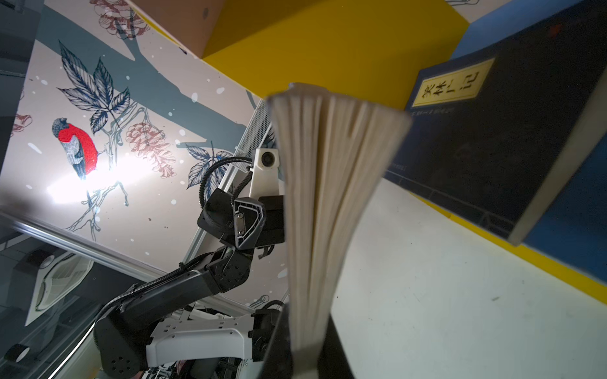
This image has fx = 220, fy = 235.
Which one is farther, camera-wise: the surface at (289, 289) or the surface at (564, 227)?
(1) the surface at (289, 289) (2) the surface at (564, 227)
Answer: (2)
How far back from the lens is the surface at (116, 155)?
(1) 16 inches (2) 26 inches
Answer: (2)
If you measured from the camera, would the surface at (367, 329) or the surface at (534, 71) be closer?
(1) the surface at (534, 71) (2) the surface at (367, 329)
Answer: (1)
Which of the surface at (168, 240) and the surface at (511, 19) is at the front, depth-wise?
(1) the surface at (168, 240) (2) the surface at (511, 19)
Answer: (2)
Estimate the real-world distance between the surface at (534, 71) and the surface at (564, 227).
(1) 17 inches (2) 37 inches (3) 8 inches (4) 4 inches
Answer: (4)
